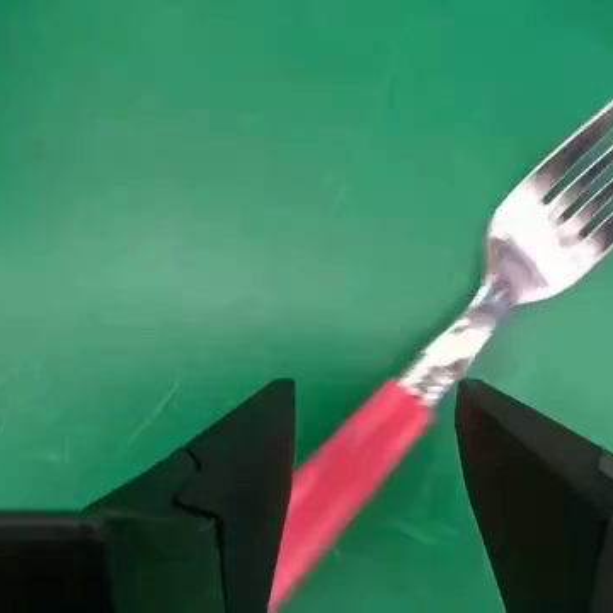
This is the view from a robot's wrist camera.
side offset the handle at x=360, y=452 (meters; positive means right): -0.003
side offset the single pink-handled fork at x=549, y=239 (meters; use signs: + is right): +0.044
axial distance tip to the handle at x=360, y=452 (meters): 0.008
tool tip to the single pink-handled fork at x=549, y=239 along axis (meters): 0.038
gripper line to the single pink-handled fork at x=549, y=239, vertical (wrist cam) (meters; count up as positive): +0.024
